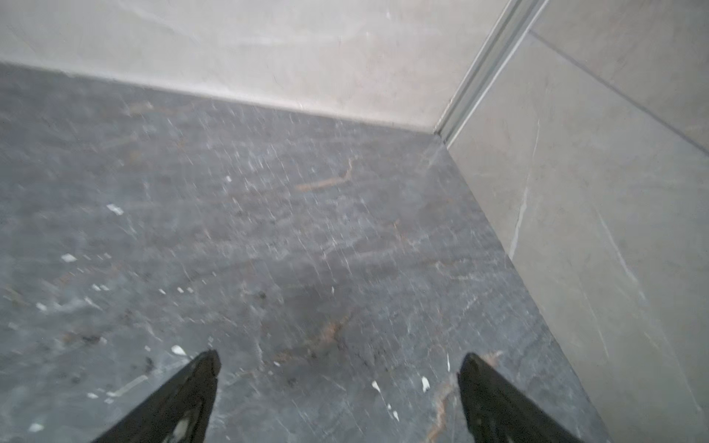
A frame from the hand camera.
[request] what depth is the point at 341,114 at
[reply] 46.7 centimetres
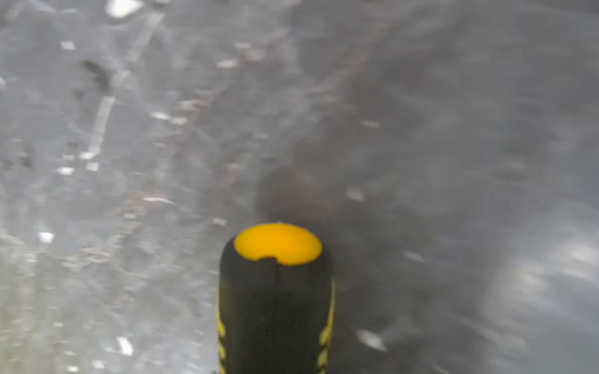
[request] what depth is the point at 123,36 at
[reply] 8.6 centimetres
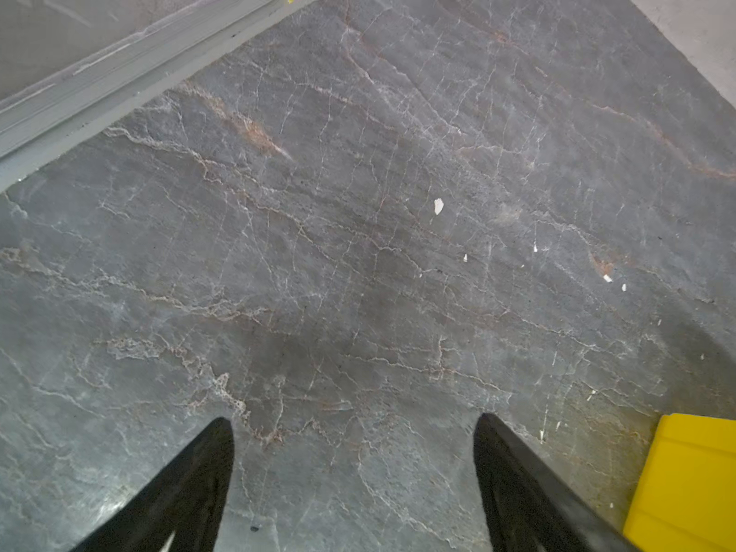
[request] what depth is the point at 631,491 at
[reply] 18.7 centimetres
